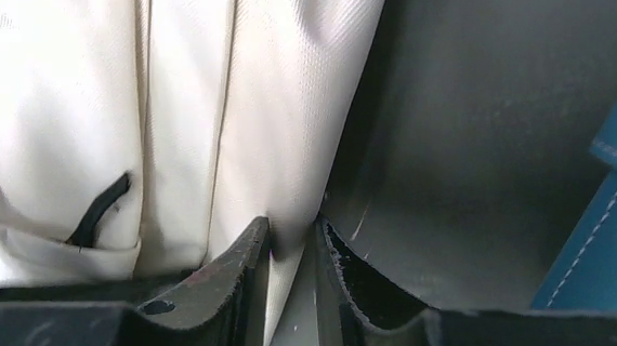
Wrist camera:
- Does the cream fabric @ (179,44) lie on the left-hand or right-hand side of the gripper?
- Left.
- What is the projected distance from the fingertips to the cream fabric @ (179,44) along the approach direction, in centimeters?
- About 4.7cm.
